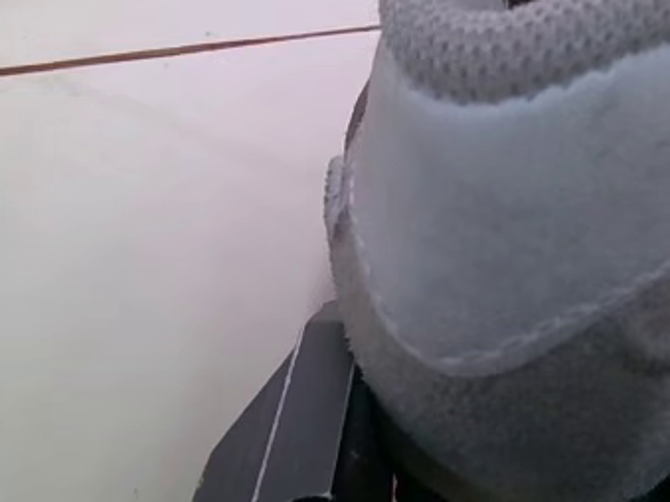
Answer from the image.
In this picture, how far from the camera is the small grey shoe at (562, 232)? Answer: 55 mm
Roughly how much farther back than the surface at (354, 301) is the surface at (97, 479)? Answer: 35 mm
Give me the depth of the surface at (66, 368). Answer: 124 mm
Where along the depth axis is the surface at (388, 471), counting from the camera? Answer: 78 mm
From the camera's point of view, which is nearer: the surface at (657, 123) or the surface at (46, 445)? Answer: The surface at (657, 123)
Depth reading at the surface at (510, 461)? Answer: 66 mm
